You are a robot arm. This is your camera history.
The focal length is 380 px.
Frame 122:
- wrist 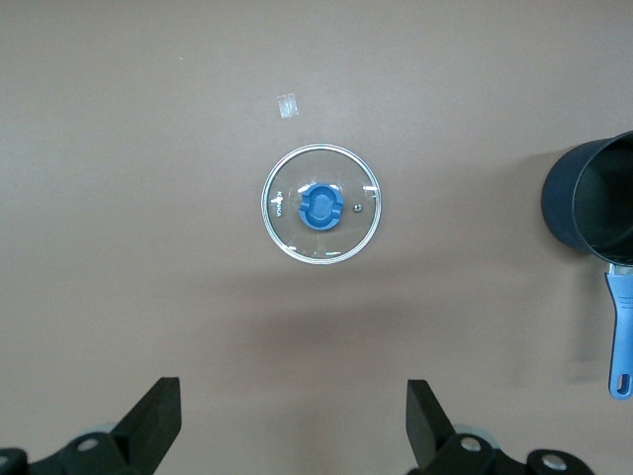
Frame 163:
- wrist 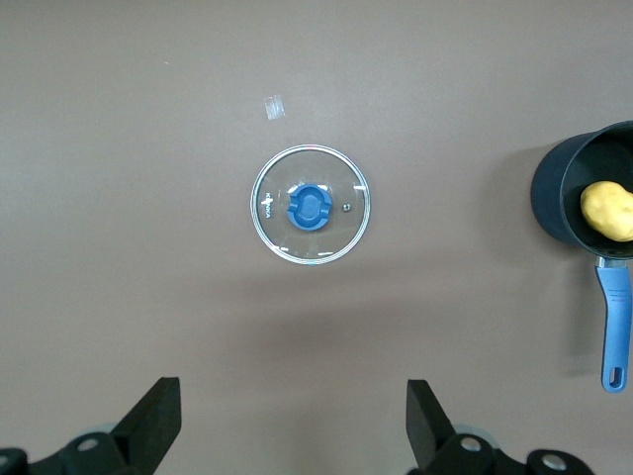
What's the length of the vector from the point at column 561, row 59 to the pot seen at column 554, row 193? Straight line: 195 millimetres.
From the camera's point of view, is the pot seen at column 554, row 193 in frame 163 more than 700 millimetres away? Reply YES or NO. NO
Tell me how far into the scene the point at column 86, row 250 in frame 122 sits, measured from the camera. It's roughly 570 millimetres from the lens.
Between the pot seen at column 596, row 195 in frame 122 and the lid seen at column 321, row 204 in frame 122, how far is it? It comes to 392 millimetres.
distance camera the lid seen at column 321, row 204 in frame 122 I'd estimate 510 millimetres.
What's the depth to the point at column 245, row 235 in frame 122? 563 millimetres or so.
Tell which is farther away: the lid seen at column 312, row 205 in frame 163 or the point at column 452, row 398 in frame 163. I'd go with the point at column 452, row 398 in frame 163.
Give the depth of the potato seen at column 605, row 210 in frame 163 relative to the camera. It's 480 millimetres away.
